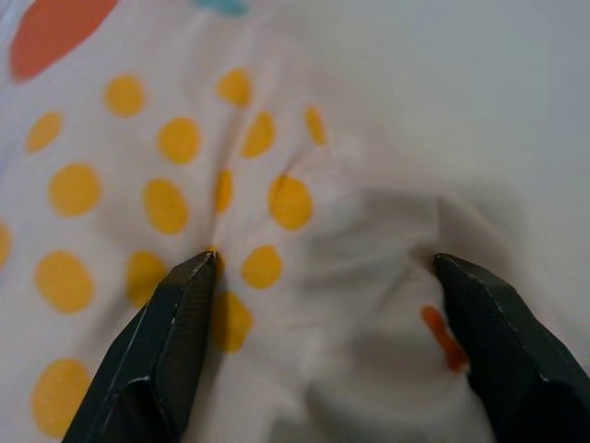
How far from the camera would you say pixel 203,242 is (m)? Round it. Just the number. 0.11
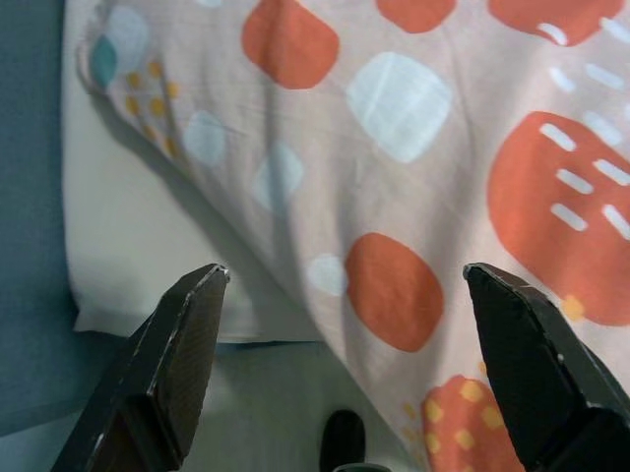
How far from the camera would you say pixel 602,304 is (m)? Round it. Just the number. 0.16
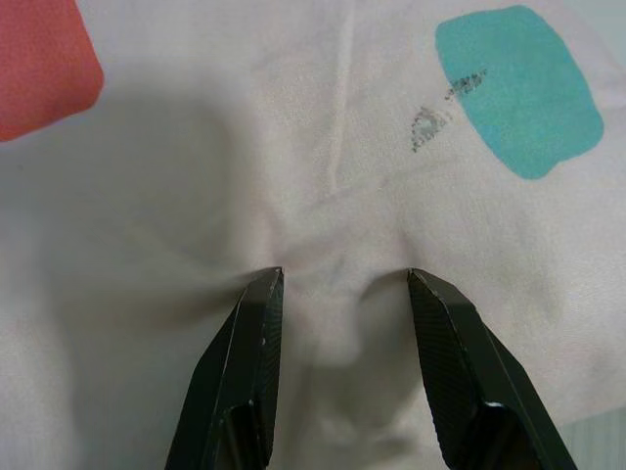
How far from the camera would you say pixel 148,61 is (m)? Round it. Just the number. 0.11
